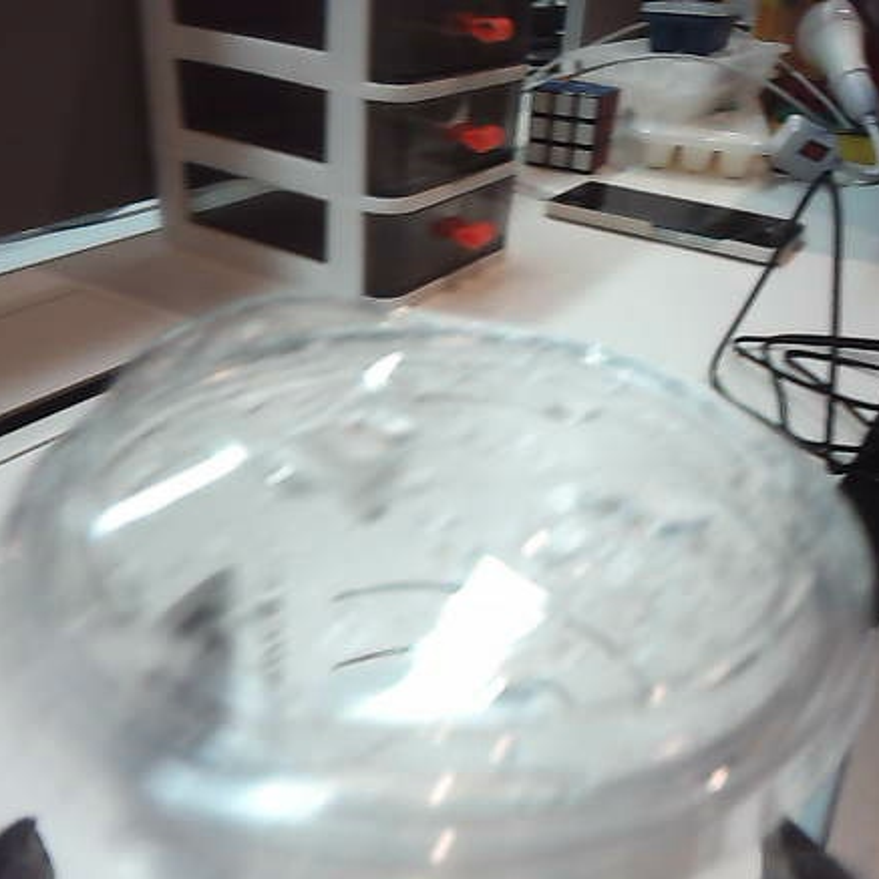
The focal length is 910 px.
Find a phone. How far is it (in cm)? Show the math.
Pixel: (717, 230)
Edges: (556, 195), (798, 246)
Span in pixels = √((798 − 556)² + (246 − 195)²) = 247 px
Actual span ≈ 16.4 cm
Depth = focal length × actual span ÷ span in pixels = 910 × 16.4 ÷ 247 = 60.4 cm
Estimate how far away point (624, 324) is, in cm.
47.1
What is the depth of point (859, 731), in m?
0.214
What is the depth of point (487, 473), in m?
0.337
